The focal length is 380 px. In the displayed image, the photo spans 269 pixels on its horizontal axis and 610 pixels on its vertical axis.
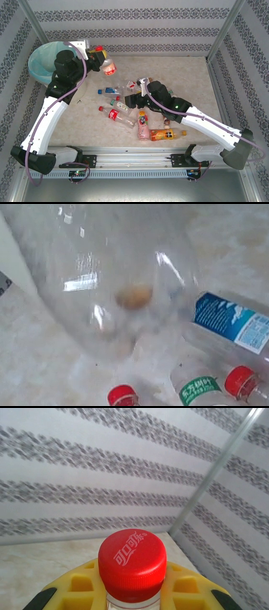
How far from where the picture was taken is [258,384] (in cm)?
34.1

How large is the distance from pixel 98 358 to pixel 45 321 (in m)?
0.131

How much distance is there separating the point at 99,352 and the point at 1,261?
0.166 metres

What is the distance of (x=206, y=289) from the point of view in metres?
0.486

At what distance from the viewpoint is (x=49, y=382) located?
49.3cm

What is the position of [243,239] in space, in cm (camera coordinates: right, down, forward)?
(14.4, -8.4, 51.4)

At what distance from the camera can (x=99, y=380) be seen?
462mm

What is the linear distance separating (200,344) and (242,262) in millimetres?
138

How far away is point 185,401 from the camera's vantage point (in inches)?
14.13

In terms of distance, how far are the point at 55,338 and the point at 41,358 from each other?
3.5 cm

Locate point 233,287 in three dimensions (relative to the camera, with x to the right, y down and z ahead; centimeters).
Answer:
(12.2, -2.0, 47.0)

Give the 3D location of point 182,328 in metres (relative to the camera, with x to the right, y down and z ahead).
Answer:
(0.053, 0.027, 0.417)

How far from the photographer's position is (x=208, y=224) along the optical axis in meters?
0.560

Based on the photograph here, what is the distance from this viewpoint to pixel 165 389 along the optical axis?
16.50 inches

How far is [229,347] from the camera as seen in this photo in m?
0.373

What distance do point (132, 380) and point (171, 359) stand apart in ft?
0.174

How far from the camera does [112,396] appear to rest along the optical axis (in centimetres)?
38.7
